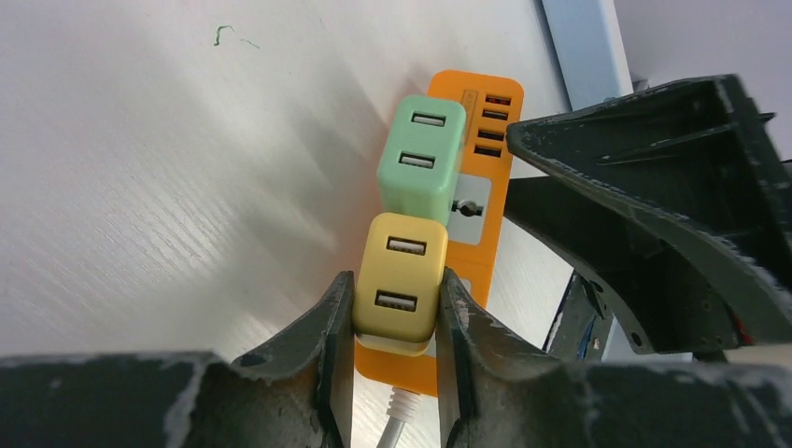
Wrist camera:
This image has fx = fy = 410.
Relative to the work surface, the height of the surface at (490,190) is 0.06m.
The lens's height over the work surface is 0.15m.
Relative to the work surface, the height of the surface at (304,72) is 0.00m.
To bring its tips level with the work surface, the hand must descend 0.05m.
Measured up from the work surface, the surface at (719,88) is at 0.13m.
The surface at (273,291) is 0.00m above the work surface.
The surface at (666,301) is 0.11m above the work surface.
